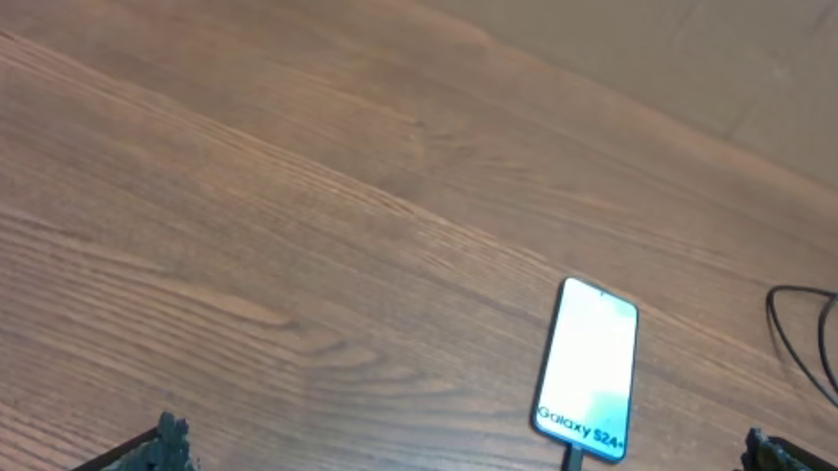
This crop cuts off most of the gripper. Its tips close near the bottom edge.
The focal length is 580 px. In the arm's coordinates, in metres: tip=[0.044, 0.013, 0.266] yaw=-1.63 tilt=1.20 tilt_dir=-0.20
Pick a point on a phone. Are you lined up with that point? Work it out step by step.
Phone: pixel (587, 370)
Spot straight below the gripper: below the image
Error right in the image: about 0.200 m
Error up in the image: about 0.202 m
Image right, in the arm's axes = (cos(yaw), sin(yaw)) = (cos(-1.63), sin(-1.63)) = (-0.059, -0.998)
Image up, in the arm's axes = (-sin(yaw), cos(yaw)) = (0.998, -0.059)
Move = error right * image right + error up * image up = 0.200 * (-0.059, -0.998) + 0.202 * (0.998, -0.059) = (0.190, -0.212) m
Target = tip + move = (0.044, 0.013) + (0.190, -0.212) = (0.234, -0.199) m
Length of the move = sqrt(0.190^2 + (-0.212)^2) = 0.285 m
Lined up (within 0.02 m)? 0.285 >= 0.02, so no
